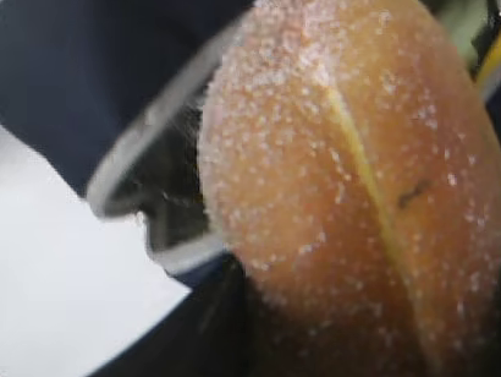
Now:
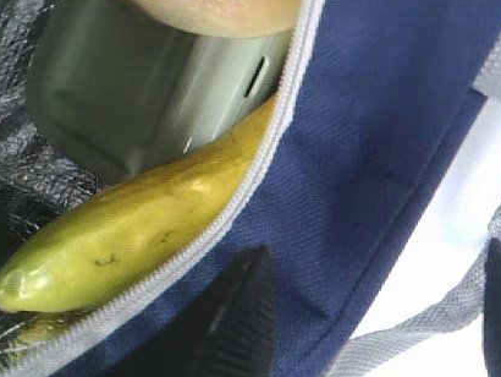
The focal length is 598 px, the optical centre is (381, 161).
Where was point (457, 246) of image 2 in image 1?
out of view
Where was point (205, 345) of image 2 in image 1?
on the gripper
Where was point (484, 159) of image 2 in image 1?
out of view
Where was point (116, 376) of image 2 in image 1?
on the gripper
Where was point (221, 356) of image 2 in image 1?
on the gripper
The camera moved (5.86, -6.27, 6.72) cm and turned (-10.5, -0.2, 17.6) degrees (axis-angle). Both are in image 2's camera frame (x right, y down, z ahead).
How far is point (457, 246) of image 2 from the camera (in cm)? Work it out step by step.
In image 1: out of view, so can't triangulate
Depth ≈ 28.8 cm
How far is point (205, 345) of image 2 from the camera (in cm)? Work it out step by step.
In image 1: it moves with the camera, so can't triangulate
Depth ≈ 8.2 cm
